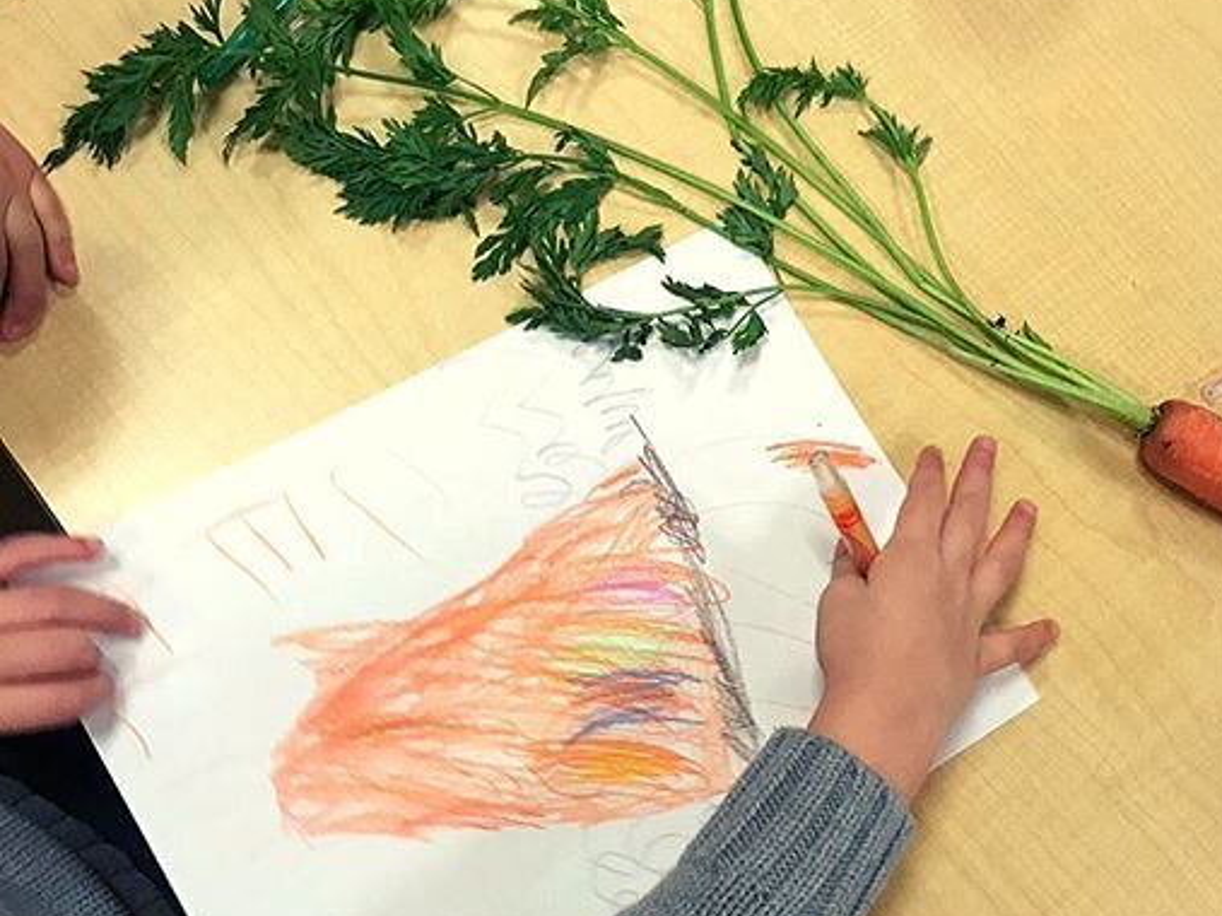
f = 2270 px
[request] Estimate how far from the lens the orange crayon is. Measure in centimeters. Answer in JSON.
[reply] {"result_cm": 87.7}
[request] what is distance of the paper with pencil drawing at [478, 671] to the camera
Measure in centimeters. Answer in JSON.
[reply] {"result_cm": 86.3}
[request] Camera-to-surface at [181, 847] range in centimeters? Answer in JSON.
[reply] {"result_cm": 84.1}
[request] What's the camera depth reading for the surface at [1006, 673] in centimeters? Answer in JSON.
[reply] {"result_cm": 88.5}
[request] the depth at the surface at [664, 835] in centimeters? Answer in JSON.
[reply] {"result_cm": 85.6}
[request] How far does the surface at [259, 66] lie from the point of view of this shot in centimeters? Answer in JSON.
[reply] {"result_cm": 89.7}
[request] So how far is the orange crayon at [844, 509] from the paper with pencil drawing at [478, 671] in centimeters? Answer in JSON.
[reply] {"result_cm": 15.3}
